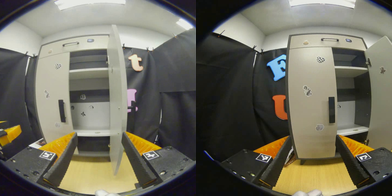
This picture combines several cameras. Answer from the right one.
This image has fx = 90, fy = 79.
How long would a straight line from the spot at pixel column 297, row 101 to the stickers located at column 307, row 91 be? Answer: 7.9 cm
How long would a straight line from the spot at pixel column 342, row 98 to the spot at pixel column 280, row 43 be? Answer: 134.9 cm
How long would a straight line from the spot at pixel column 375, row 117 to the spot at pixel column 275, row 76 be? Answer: 100.2 cm
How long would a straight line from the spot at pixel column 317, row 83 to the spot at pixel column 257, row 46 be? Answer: 151.4 cm
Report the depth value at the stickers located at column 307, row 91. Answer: 43.3 cm
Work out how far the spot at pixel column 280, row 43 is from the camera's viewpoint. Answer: 119.8 cm
